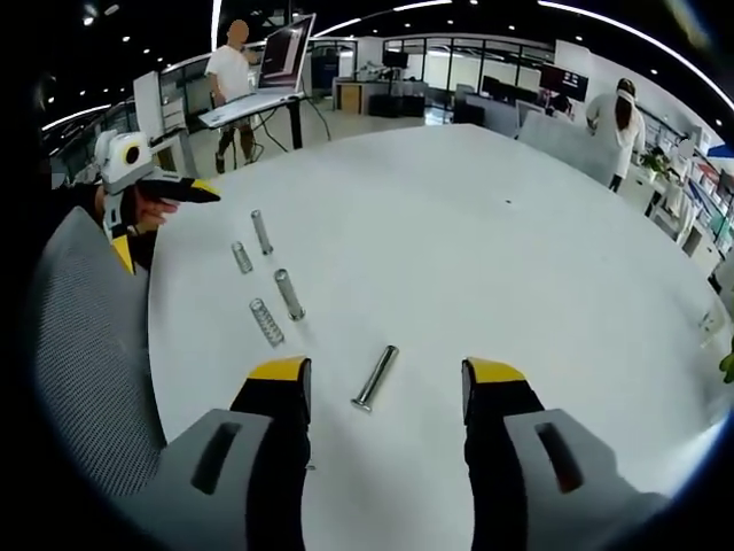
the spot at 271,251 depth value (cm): 30.7
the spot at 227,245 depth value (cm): 31.6
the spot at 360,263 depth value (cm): 29.6
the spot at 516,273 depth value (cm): 29.3
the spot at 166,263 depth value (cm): 27.9
